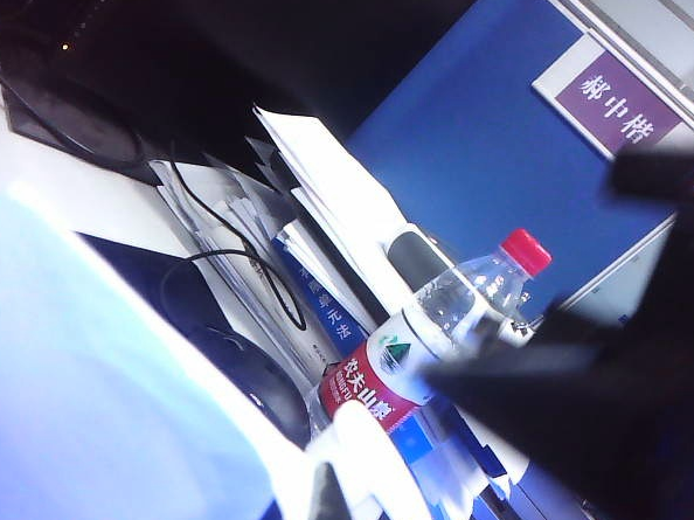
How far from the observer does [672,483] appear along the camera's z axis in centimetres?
14.4

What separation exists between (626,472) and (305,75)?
51.9 centimetres

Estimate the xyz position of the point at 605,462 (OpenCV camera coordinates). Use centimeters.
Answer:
(7.4, 5.8, 15.1)

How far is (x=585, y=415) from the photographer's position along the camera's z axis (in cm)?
14.7

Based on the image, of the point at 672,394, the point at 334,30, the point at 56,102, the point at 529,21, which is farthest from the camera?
the point at 529,21

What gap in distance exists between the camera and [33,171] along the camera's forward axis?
39.6 cm

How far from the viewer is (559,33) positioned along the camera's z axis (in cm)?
61.5

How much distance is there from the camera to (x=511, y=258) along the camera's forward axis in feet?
1.19

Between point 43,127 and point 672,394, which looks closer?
point 672,394

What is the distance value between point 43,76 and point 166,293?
0.24 m

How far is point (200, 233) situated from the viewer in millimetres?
492

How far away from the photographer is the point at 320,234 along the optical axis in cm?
46.6

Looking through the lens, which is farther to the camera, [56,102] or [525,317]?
[525,317]

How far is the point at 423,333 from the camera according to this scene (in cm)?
36.6

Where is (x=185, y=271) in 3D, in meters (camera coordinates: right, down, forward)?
(-0.133, 0.010, 0.443)

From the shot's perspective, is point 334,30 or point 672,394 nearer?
point 672,394

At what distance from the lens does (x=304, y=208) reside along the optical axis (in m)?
0.47

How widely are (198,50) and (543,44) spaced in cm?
39.5

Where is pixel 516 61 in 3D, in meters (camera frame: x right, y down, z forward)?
(0.204, -0.239, 0.632)

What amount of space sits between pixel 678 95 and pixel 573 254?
0.678 feet

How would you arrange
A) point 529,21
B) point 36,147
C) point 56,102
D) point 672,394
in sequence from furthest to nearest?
point 529,21 → point 56,102 → point 36,147 → point 672,394

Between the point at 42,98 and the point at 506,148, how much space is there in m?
0.49

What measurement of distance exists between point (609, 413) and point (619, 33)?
0.61 meters
